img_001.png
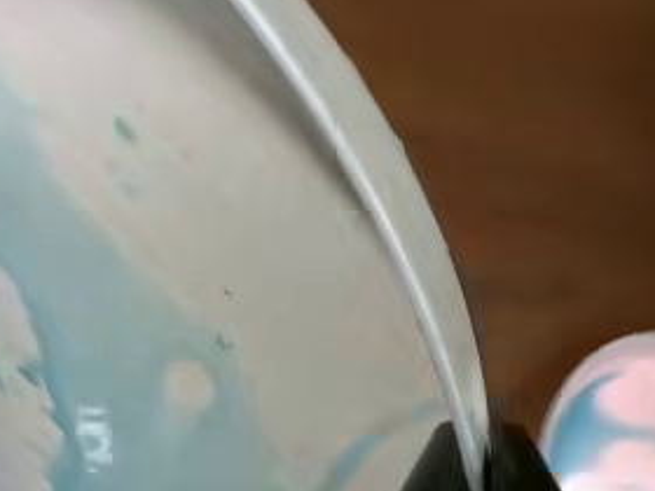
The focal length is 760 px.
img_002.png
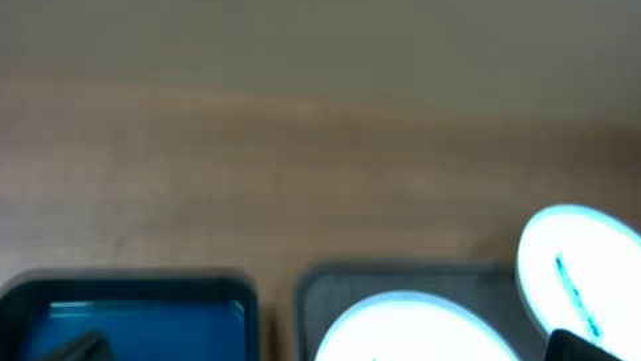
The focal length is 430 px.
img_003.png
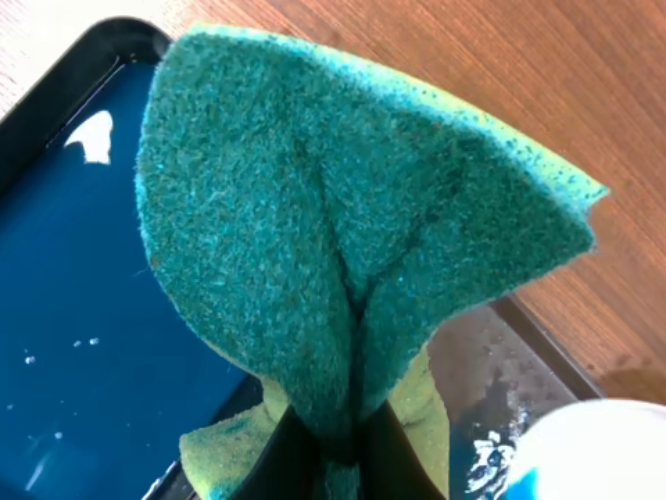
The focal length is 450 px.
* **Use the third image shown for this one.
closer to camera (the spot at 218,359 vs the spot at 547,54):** the spot at 218,359
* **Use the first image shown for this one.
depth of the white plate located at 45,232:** 14.5 centimetres
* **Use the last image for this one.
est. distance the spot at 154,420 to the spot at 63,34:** 22.7 centimetres
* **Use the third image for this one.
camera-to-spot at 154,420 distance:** 27.2 centimetres
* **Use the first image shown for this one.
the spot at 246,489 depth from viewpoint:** 14.2 centimetres
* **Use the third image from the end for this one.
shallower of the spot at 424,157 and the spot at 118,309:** the spot at 118,309
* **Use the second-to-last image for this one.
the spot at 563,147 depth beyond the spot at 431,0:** 10.8 centimetres
